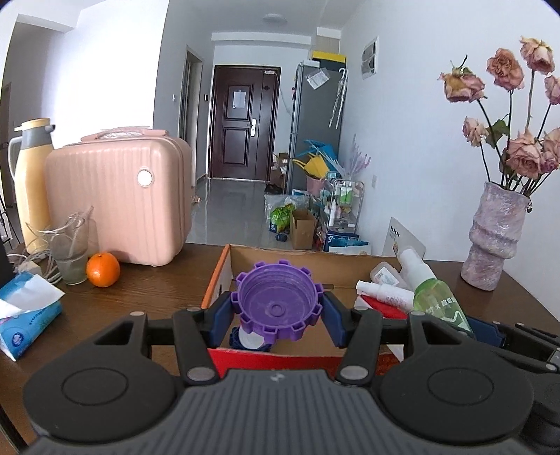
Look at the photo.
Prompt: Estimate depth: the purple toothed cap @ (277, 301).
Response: 14.9 centimeters

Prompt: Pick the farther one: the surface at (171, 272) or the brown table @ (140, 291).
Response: the surface at (171, 272)

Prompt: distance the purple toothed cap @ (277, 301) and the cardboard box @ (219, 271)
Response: 21.9 centimeters

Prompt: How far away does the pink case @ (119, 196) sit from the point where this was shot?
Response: 38.7 centimeters

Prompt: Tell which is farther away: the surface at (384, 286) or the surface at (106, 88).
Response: the surface at (106, 88)

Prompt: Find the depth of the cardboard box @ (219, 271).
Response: 35.2 centimeters

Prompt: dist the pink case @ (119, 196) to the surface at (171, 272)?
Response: 16.9 centimeters

